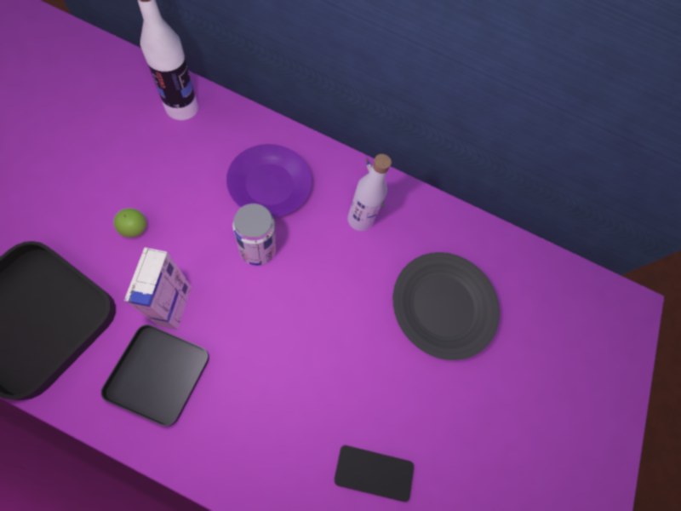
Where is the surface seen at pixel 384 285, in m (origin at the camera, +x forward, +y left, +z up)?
(0.895, -0.095, -0.065)

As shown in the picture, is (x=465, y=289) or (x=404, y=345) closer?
(x=404, y=345)

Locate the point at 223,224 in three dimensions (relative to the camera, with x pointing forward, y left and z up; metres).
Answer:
(0.900, 0.255, 0.068)

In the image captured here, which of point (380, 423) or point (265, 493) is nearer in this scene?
point (265, 493)

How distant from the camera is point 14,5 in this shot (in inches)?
41.10

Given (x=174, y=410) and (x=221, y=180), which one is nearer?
(x=174, y=410)

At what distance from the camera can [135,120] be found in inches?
38.06

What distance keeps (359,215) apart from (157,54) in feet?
1.660

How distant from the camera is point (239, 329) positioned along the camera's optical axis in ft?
2.701

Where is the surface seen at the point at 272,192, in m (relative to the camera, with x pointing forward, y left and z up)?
(0.939, 0.154, 0.142)

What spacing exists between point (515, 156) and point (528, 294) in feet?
1.078

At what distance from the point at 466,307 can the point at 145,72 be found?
948mm

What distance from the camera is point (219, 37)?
3.549ft

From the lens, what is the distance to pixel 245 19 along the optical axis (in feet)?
3.253

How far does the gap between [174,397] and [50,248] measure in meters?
0.387

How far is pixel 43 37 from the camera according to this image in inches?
40.16

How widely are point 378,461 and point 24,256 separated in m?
0.793

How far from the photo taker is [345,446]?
762mm

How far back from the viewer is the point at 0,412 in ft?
3.193

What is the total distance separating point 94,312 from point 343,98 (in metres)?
0.759

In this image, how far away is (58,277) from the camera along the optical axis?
81.3cm
